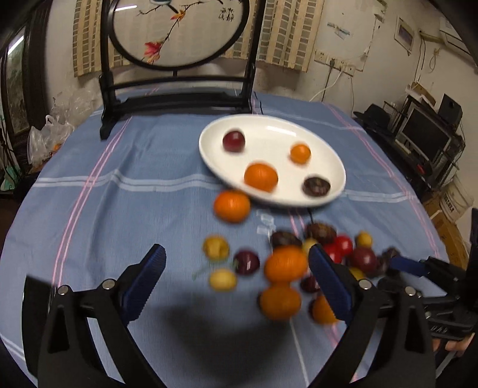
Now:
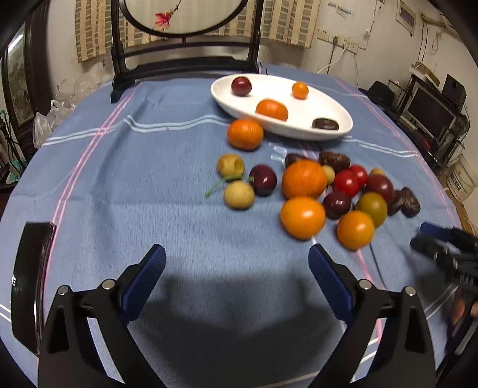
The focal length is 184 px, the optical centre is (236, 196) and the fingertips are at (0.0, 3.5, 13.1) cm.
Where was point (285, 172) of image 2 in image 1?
[268, 259]
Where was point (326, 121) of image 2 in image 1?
[318, 181]
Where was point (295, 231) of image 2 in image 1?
[272, 316]
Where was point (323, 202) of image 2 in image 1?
[302, 285]
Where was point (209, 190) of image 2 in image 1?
[196, 273]
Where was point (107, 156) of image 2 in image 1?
[98, 221]
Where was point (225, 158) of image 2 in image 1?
[210, 242]
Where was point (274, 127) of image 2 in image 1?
[262, 198]
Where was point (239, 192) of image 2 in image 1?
[223, 282]
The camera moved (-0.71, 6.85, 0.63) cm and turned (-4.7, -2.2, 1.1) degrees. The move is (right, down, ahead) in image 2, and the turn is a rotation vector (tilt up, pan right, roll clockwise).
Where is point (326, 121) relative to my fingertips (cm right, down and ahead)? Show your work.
Same point in image 1: (318, 181)
Lens distortion: too large to triangulate
Depth ≈ 23.9 cm
Right of the camera ≈ 13.8 cm
Down from the camera ≈ -11.4 cm
From the fingertips = (right, down, depth) - fingertips = (13.8, -11.4, 23.9) - (0.0, 3.5, 13.1) = (13.8, -14.9, 10.8) cm
Would the fingertips close on that exact spot? no
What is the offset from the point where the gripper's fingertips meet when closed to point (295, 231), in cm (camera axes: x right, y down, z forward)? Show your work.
Same point in image 1: (272, 316)
Lens distortion: too large to triangulate
Depth ≈ 13.9 cm
Right of the camera ≈ 4.7 cm
Down from the camera ≈ 2.8 cm
From the fingertips = (right, down, depth) - fingertips = (4.7, 2.8, 13.9) - (0.0, 3.5, 13.1) = (4.7, -0.7, 0.8) cm
Would the fingertips close on that exact spot? maybe
